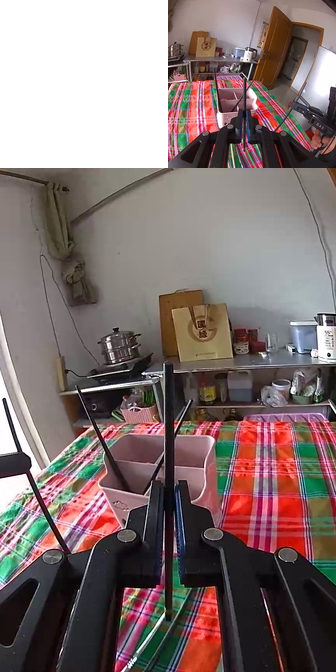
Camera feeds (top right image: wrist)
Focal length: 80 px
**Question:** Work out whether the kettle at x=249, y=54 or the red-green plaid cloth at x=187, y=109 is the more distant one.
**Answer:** The kettle, by depth.

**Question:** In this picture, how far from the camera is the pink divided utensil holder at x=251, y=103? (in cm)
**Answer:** I'd estimate 32.1 cm.

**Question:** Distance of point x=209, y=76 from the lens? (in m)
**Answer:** Its depth is about 1.415 m.

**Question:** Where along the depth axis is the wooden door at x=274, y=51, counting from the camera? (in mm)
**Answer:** 1477 mm or so.

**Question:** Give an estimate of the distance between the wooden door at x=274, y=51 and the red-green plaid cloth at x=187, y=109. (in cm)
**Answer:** The distance is about 162.3 cm.

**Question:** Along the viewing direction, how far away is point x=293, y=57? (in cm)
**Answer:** I'd say 342.4 cm.

